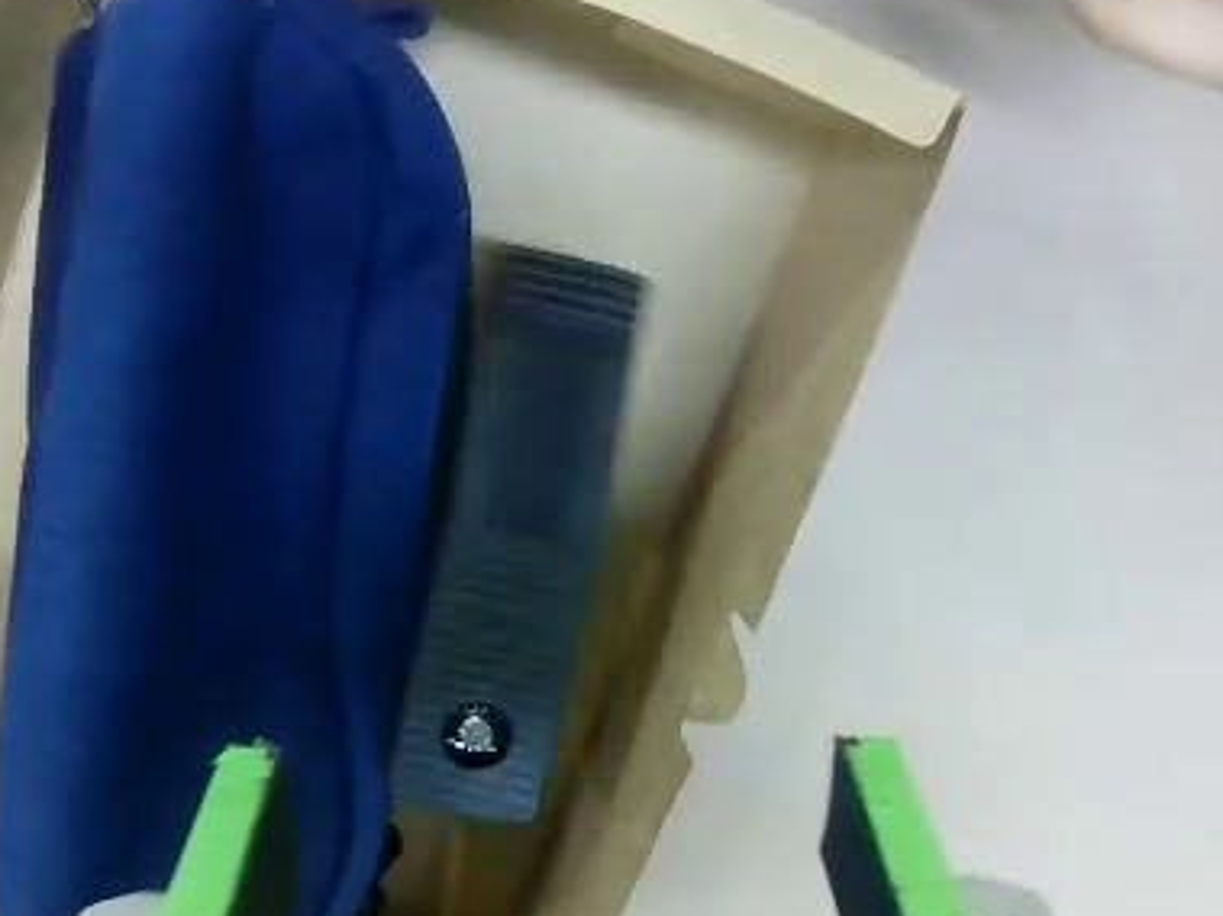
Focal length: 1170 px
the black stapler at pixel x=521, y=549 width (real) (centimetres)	3.5
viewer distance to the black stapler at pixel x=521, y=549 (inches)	9.9
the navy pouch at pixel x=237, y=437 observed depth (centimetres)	22.3
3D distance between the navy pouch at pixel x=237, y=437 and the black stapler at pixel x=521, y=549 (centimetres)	6.7
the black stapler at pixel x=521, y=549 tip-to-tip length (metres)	0.129
